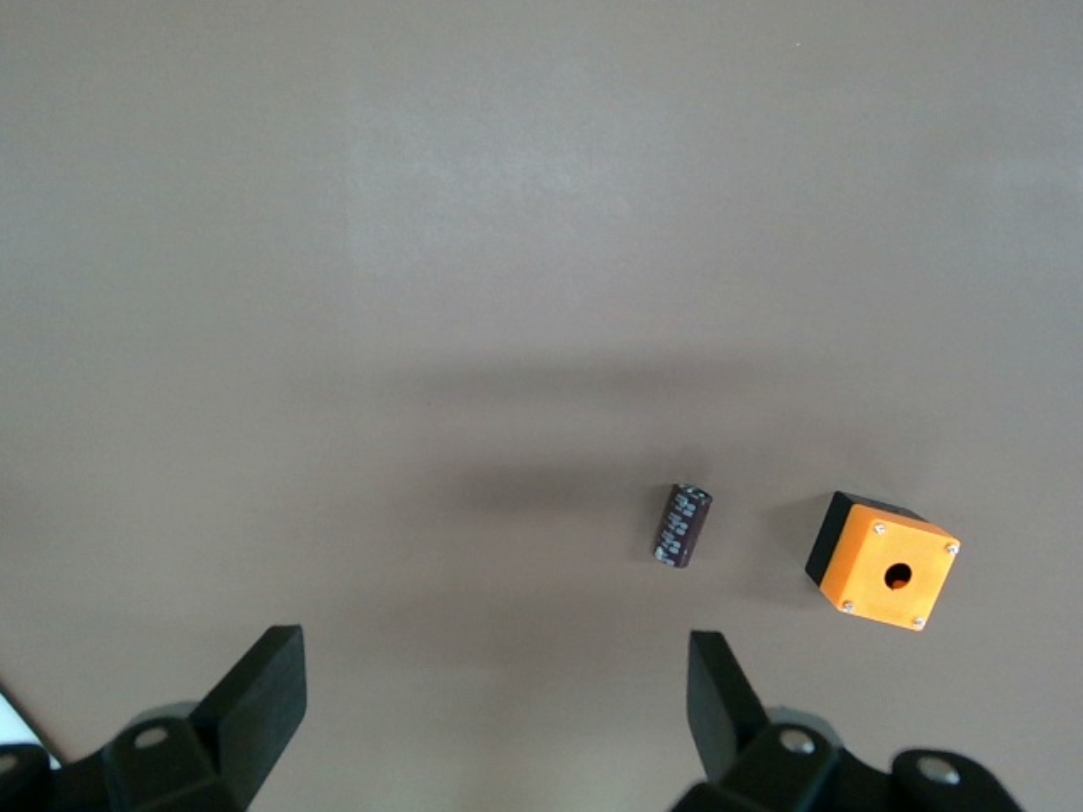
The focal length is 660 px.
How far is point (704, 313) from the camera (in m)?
0.506
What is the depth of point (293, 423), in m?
0.519
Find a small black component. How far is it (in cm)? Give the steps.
Location: (689, 503)
Endpoints: (668, 563), (694, 486)
Apparent span = √((694 - 668)² + (563 - 486)²) = 81 px
Physical span ≈ 6.6 cm
Distance from the camera = focal length · physical span / apparent span = 660 · 6.6 / 81 = 53.8 cm
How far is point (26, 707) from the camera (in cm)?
56.9
